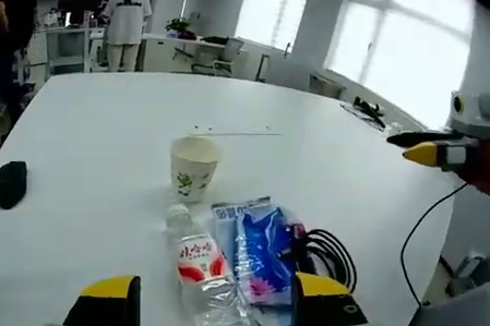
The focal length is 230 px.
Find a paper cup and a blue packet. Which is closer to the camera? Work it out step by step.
Paper cup: at (193, 168), depth ≈ 30.4 cm
Blue packet: at (258, 251), depth ≈ 27.4 cm
Compare the depths: 27.4 < 30.4
Answer: blue packet
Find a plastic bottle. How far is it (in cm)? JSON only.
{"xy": [200, 272], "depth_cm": 20.2}
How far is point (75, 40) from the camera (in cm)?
170.1
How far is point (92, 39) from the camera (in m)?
2.119
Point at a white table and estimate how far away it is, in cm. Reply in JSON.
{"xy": [87, 145], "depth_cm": 40.6}
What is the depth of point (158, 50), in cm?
266.7
